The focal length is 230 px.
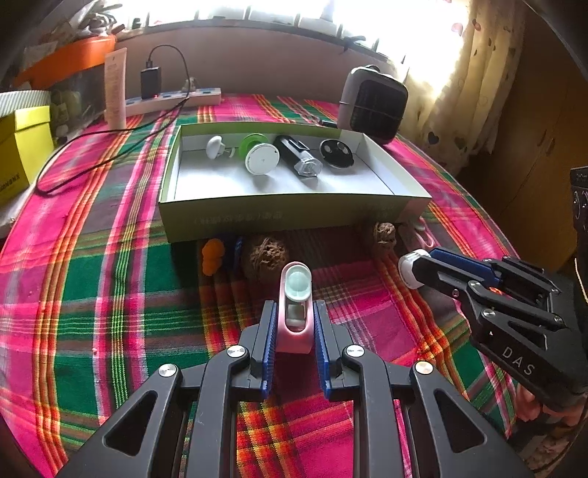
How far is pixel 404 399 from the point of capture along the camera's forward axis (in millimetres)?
61

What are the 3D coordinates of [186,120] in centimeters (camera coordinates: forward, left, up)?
(29.1, 17.3, 20.8)

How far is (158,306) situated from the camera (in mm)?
115

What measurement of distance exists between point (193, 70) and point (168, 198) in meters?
0.538

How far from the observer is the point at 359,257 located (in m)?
0.173

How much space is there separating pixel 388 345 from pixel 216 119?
0.370m

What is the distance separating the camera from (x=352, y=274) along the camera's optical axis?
16.0cm

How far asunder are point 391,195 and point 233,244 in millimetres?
132

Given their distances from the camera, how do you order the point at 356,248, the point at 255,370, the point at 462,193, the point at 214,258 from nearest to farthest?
the point at 255,370 < the point at 214,258 < the point at 356,248 < the point at 462,193

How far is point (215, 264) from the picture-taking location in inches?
5.11

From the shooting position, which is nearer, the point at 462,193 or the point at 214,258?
the point at 214,258

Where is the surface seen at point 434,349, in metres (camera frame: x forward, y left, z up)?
(0.130, -0.102, -0.072)

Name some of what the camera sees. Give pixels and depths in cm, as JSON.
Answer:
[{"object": "plaid tablecloth", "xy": [110, 294], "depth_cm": 10.9}, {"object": "pink clip", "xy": [294, 305], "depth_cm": 11.2}, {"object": "black disc", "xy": [336, 153], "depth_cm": 25.3}, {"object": "open box", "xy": [294, 217], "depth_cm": 16.1}, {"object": "white-and-green spool", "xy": [261, 157], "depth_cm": 20.0}]

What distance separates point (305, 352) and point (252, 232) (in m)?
0.091

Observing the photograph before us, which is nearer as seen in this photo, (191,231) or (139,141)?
(191,231)

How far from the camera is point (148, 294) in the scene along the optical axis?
0.118 meters

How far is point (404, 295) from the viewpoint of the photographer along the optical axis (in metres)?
0.157

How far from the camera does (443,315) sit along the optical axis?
151 millimetres
